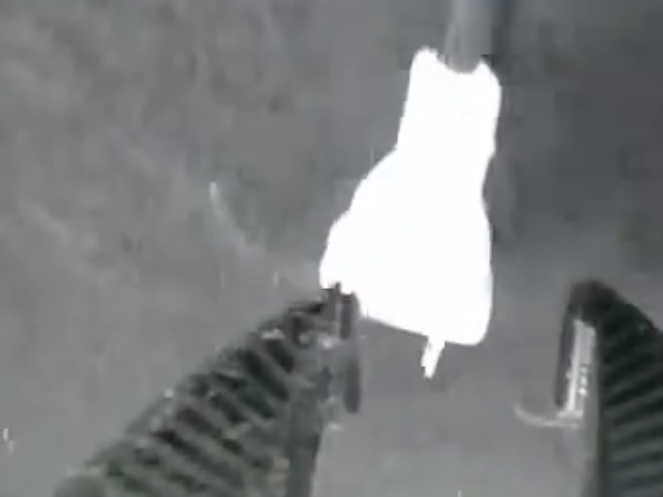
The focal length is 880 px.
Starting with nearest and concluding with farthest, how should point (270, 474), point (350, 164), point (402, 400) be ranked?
point (270, 474) → point (350, 164) → point (402, 400)

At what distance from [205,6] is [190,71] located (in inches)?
0.43

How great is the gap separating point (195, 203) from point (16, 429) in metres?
0.09

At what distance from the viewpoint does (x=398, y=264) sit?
5.25 inches

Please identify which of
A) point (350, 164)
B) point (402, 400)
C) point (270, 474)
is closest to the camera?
point (270, 474)

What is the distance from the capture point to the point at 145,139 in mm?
131

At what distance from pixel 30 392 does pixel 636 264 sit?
0.13m

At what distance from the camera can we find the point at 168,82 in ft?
0.40

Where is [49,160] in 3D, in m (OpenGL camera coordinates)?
(-0.042, 0.013, -0.139)

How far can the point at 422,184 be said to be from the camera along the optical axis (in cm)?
12.3

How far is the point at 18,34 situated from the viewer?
0.399 ft

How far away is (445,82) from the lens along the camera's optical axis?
11.1cm

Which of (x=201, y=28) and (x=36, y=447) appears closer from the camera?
(x=201, y=28)

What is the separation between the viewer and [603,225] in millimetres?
123

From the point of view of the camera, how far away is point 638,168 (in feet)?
0.38

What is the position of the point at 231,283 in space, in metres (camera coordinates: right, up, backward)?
(-0.017, -0.006, -0.152)

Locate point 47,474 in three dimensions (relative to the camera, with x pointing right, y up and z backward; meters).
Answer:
(-0.065, -0.052, -0.219)

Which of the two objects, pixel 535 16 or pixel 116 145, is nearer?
pixel 535 16

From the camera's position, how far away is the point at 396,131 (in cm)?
11.9

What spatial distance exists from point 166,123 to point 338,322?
3.7 centimetres

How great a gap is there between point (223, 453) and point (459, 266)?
0.05 meters

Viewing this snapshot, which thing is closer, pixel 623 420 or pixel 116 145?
pixel 623 420

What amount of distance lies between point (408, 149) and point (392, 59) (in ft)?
0.05
